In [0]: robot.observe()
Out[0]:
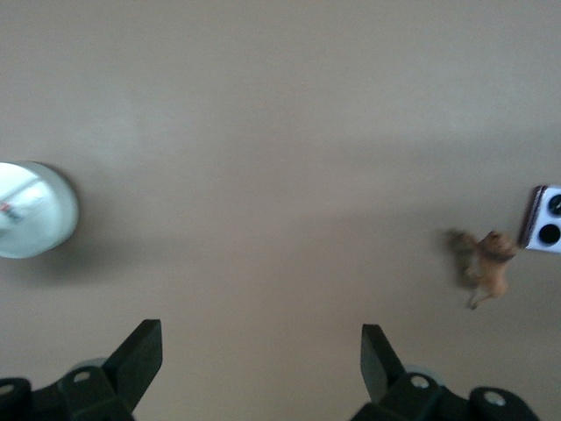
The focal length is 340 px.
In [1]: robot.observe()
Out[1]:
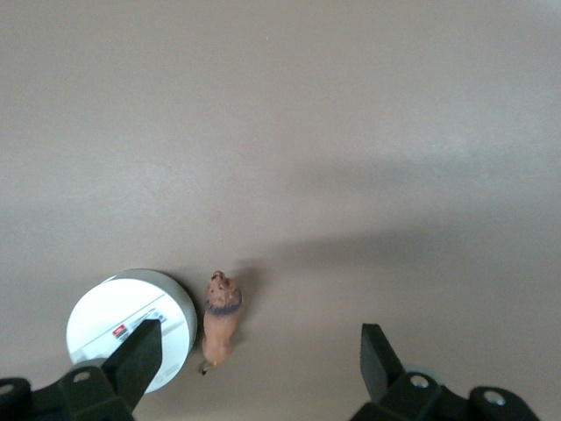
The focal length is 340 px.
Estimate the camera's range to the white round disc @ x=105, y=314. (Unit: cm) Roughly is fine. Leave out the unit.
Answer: 32
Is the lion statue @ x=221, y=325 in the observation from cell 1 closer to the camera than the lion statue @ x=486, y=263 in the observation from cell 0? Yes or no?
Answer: Yes.
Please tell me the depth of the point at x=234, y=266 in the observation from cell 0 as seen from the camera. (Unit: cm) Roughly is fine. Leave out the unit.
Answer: 46
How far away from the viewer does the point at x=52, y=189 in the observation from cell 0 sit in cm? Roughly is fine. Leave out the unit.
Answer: 40
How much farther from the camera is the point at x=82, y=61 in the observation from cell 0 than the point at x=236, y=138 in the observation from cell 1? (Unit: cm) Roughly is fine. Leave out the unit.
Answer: 5
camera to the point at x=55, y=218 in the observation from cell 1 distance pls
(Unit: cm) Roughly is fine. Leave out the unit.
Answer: 35
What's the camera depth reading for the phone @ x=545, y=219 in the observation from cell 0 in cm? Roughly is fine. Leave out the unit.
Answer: 43
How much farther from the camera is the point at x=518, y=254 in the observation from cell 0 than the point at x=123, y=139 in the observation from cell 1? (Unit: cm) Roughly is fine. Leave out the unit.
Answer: 12
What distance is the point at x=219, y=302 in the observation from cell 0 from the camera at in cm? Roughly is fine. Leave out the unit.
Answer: 47
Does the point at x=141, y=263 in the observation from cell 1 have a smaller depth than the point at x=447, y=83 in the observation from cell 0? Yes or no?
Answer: Yes.
